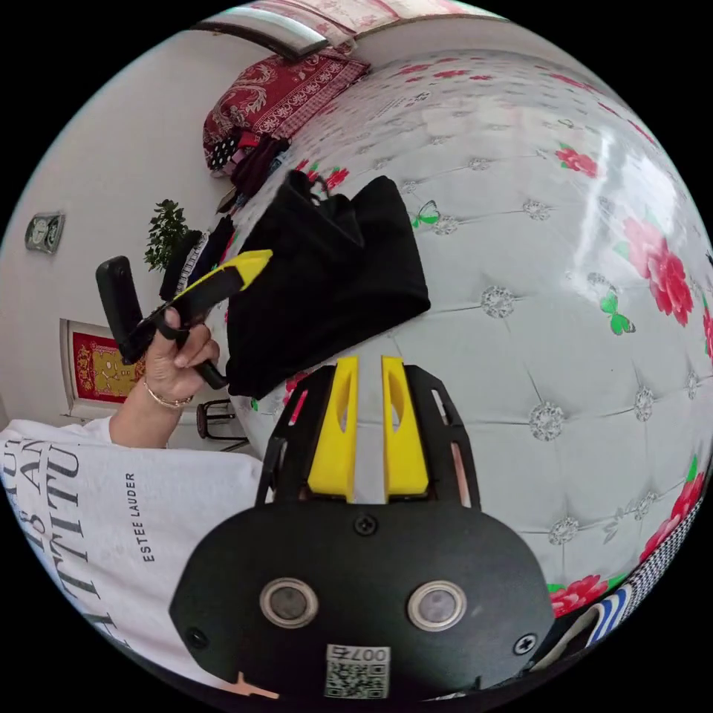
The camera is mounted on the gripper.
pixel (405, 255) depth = 23 centimetres
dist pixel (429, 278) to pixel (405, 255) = 4 centimetres
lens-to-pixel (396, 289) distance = 22 centimetres
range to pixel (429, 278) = 23 centimetres
